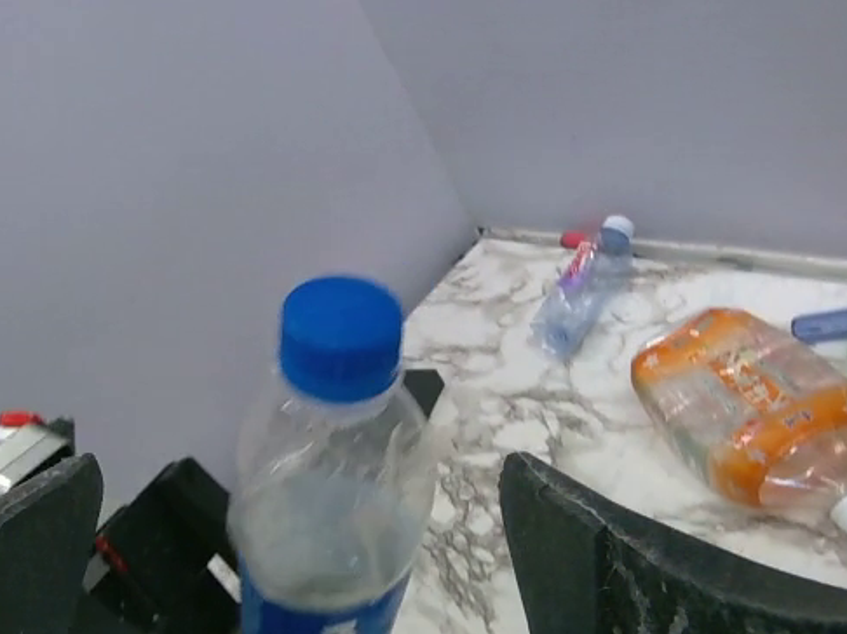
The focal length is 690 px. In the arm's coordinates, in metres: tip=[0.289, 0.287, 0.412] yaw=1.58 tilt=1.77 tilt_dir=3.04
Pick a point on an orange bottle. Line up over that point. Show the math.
Orange bottle: pixel (755, 410)
Where the gripper would land: below the picture
Error right in the picture: about 0.169 m
Error up in the picture: about 0.254 m
Picture right, in the arm's axes = (cos(yaw), sin(yaw)) = (cos(1.58), sin(1.58)) = (-0.009, 1.000)
Picture up, in the arm's axes = (-sin(yaw), cos(yaw)) = (-1.000, -0.009)
Move = error right * picture right + error up * picture up = 0.169 * (-0.009, 1.000) + 0.254 * (-1.000, -0.009) = (-0.256, 0.167) m
Target = tip + move = (0.289, 0.287) + (-0.256, 0.167) = (0.033, 0.454) m
Distance to move = sqrt((-0.256)^2 + 0.167^2) = 0.306 m
Lined up already (within 0.02 m)? 0.306 >= 0.02, so no
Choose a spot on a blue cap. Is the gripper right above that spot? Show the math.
Blue cap: pixel (340, 323)
Where the gripper would land: below the picture
Error right in the picture: about 0.016 m
Error up in the picture: about 0.035 m
Picture right, in the arm's axes = (cos(yaw), sin(yaw)) = (cos(1.58), sin(1.58)) = (-0.009, 1.000)
Picture up, in the arm's axes = (-sin(yaw), cos(yaw)) = (-1.000, -0.009)
Move = error right * picture right + error up * picture up = 0.016 * (-0.009, 1.000) + 0.035 * (-1.000, -0.009) = (-0.035, 0.016) m
Target = tip + move = (0.289, 0.287) + (-0.035, 0.016) = (0.254, 0.303) m
Distance to move = sqrt((-0.035)^2 + 0.016^2) = 0.038 m
Lined up (within 0.02 m)? 0.038 >= 0.02, so no
